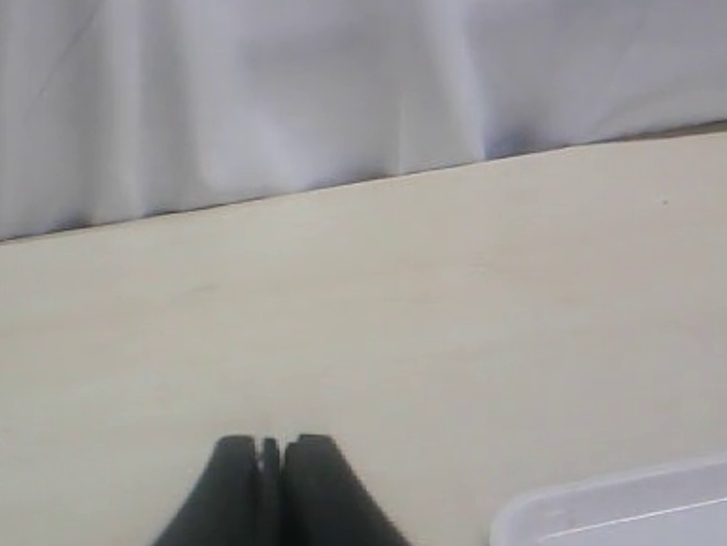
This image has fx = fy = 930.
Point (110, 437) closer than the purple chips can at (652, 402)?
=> not visible
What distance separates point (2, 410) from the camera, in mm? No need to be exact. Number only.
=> 446
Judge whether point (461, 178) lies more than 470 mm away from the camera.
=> yes
